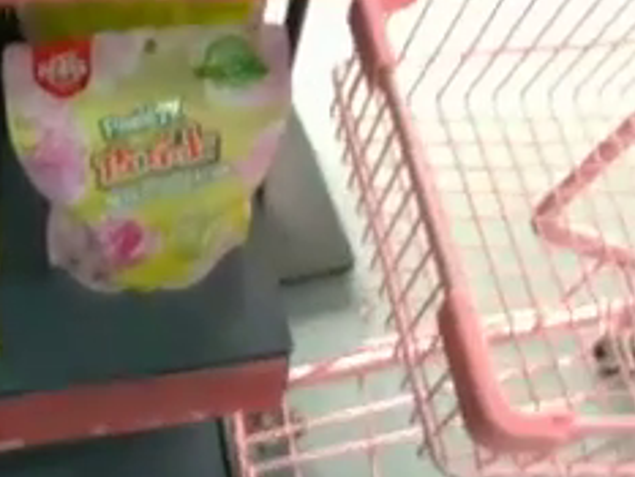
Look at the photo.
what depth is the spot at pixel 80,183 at 0.552 m from the camera.
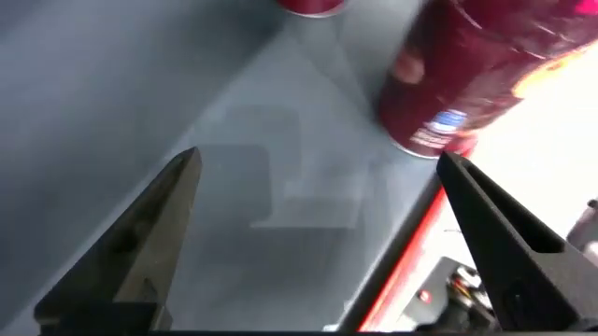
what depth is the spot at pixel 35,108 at 0.193 m from the camera.
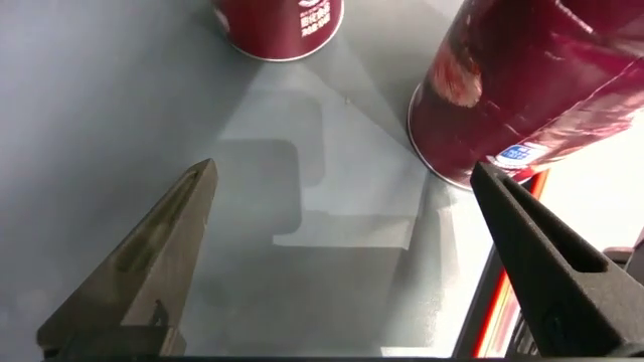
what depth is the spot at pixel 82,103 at 0.168 m from the camera.
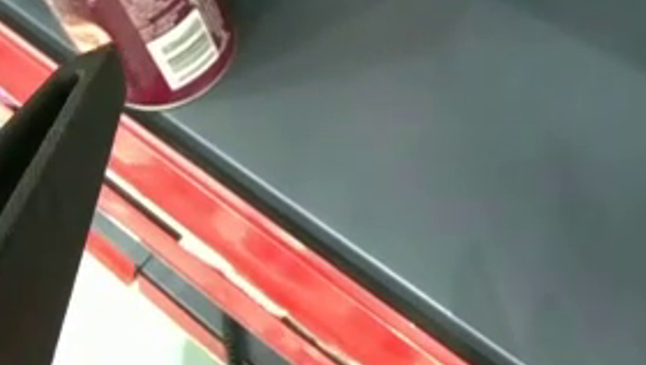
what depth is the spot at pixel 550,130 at 0.293 m from the camera.
